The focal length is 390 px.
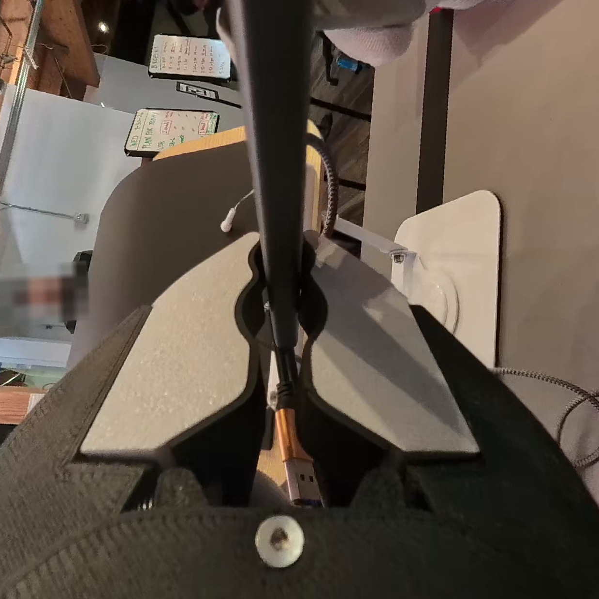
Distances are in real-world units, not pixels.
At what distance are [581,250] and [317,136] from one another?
224mm

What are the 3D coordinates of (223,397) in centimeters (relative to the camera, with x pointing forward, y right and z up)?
(7.2, -1.4, -1.7)

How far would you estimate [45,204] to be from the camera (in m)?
4.035

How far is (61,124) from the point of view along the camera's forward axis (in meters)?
4.112

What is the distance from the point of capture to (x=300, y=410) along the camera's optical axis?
0.085 m

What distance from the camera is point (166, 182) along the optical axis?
428mm

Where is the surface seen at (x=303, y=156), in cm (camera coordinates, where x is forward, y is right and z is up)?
(6.6, 0.0, 2.5)

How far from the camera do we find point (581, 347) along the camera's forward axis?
10.59 inches

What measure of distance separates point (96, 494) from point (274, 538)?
2.7cm

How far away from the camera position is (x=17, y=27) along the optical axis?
405.6 cm

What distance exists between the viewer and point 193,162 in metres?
0.413

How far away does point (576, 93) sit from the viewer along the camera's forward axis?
28.7cm

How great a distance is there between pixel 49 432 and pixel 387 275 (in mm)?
473

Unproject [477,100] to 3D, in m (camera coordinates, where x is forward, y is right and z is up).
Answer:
(0.384, 0.177, 0.202)

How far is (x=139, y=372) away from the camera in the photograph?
76mm
